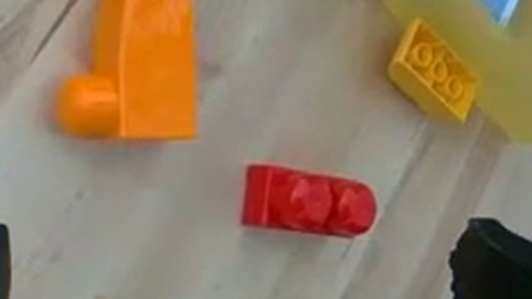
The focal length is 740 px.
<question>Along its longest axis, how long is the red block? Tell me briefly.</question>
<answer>Judging from the image, the red block is about 6.7 cm long.</answer>
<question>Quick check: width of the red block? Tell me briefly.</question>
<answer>A grasp on the red block requires a jaw opening of about 2.9 cm.</answer>
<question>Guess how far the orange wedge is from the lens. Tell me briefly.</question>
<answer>Looking through the camera, the orange wedge is about 31.9 cm away.</answer>
